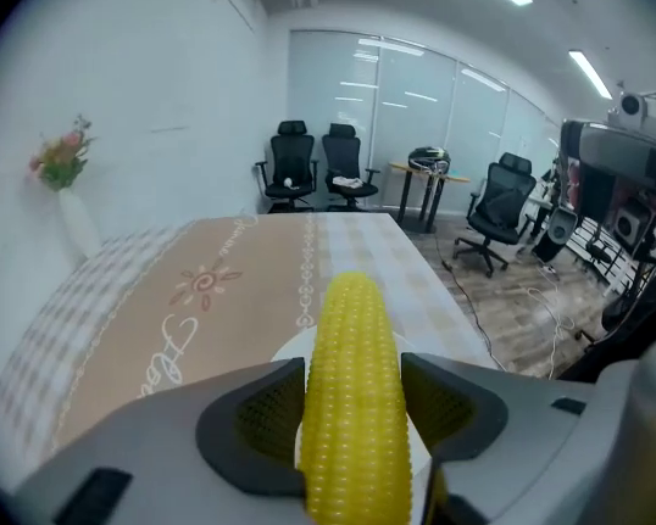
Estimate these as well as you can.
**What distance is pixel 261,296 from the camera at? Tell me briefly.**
The camera is separated from pixel 261,296 by 237 mm.

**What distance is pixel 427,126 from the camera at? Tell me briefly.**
The camera is separated from pixel 427,126 by 1913 mm.

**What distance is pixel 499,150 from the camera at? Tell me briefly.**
The camera is separated from pixel 499,150 by 1959 mm.

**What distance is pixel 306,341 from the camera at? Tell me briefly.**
The camera is separated from pixel 306,341 by 176 mm.

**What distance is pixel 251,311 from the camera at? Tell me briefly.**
The camera is separated from pixel 251,311 by 218 mm.

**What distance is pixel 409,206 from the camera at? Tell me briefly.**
The camera is separated from pixel 409,206 by 2487 mm.

